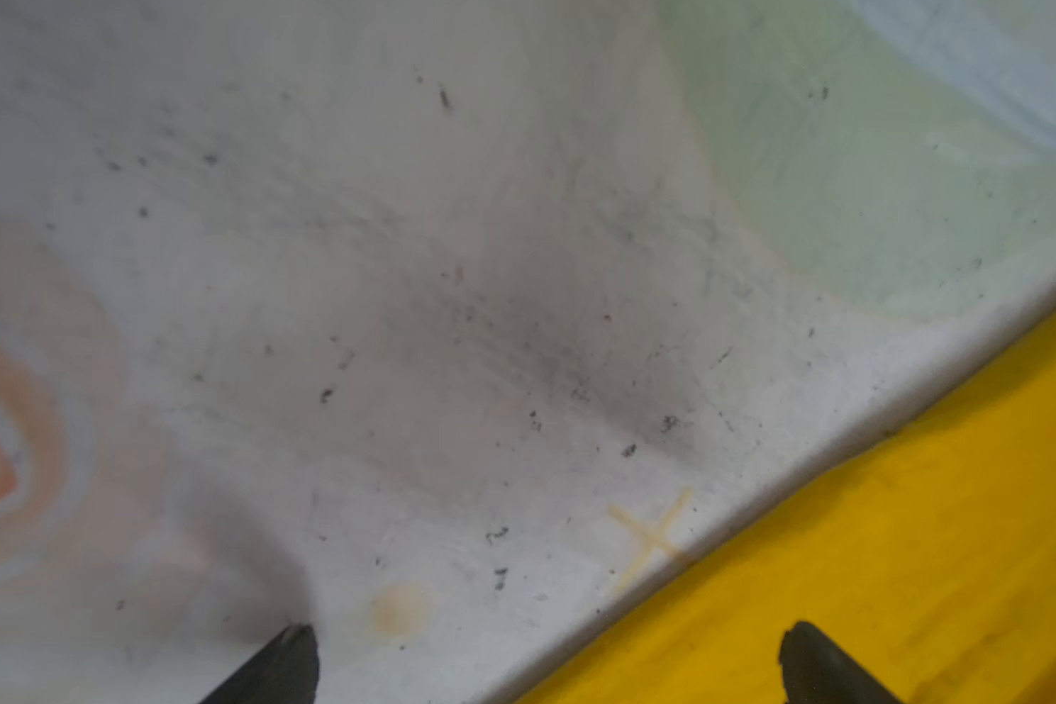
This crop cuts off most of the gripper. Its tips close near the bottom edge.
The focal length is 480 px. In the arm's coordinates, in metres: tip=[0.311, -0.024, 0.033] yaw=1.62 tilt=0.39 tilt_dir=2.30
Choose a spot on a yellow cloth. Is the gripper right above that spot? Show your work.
Yellow cloth: at (1015, 556)
Where the gripper would land: (520, 588)
Gap right in the image ~ 0.181 m
Gap up in the image ~ -0.025 m (measured in the arm's xy plane; from this camera angle, the point appears above the landing spot)
Image right, in the arm's axes = (cos(yaw), sin(yaw)) = (cos(1.62), sin(1.62)) = (-0.049, 0.999)
Image up, in the arm's axes = (-sin(yaw), cos(yaw)) = (-0.999, -0.049)
Move = gap right * image right + gap up * image up = 0.181 * (-0.049, 0.999) + (-0.025) * (-0.999, -0.049) = (0.016, 0.182) m
Target = tip + move = (0.311, -0.024) + (0.016, 0.182) = (0.327, 0.158) m
Distance to move = sqrt(0.016**2 + 0.182**2) = 0.183 m
Lined up (within 0.02 m)? 0.183 >= 0.02, so no
